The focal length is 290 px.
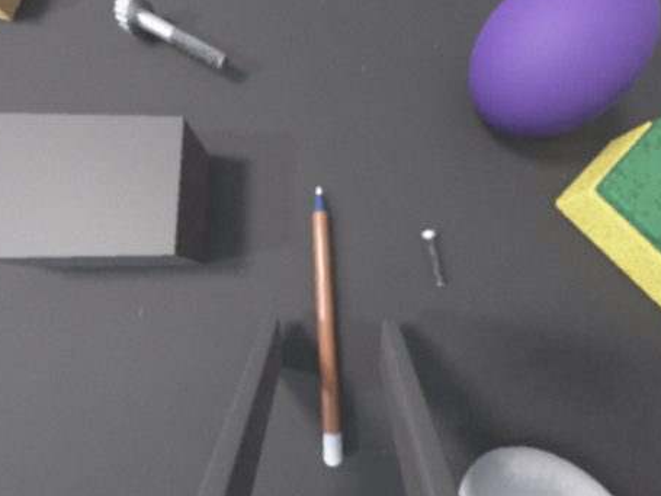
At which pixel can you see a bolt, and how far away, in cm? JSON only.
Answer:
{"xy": [433, 255], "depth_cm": 14.3}

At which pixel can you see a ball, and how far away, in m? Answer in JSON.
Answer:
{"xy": [564, 47], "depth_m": 0.106}

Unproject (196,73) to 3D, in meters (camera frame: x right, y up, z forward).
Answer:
(-0.071, 0.093, 0.154)

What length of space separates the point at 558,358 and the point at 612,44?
0.434ft

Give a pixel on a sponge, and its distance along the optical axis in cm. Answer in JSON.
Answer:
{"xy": [647, 211], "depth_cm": 13.0}

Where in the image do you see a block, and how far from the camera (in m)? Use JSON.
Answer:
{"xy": [86, 191], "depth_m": 0.108}

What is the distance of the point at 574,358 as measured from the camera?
0.476 feet

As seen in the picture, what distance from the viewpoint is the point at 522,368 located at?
0.466 ft

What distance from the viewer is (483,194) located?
15.6 cm

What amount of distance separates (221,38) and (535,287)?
212 millimetres

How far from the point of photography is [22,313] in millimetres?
128

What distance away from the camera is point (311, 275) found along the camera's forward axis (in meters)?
0.141

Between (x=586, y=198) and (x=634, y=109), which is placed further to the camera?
(x=634, y=109)

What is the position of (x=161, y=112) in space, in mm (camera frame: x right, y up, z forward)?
(-87, 69, 148)

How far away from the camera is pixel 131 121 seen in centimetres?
11.4

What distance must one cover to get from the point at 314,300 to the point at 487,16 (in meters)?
0.197

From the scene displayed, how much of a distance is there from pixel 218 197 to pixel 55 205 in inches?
2.36

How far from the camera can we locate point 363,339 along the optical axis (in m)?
0.138

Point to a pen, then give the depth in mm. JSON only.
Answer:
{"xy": [326, 335], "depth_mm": 130}

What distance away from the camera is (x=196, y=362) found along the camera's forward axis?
0.130m
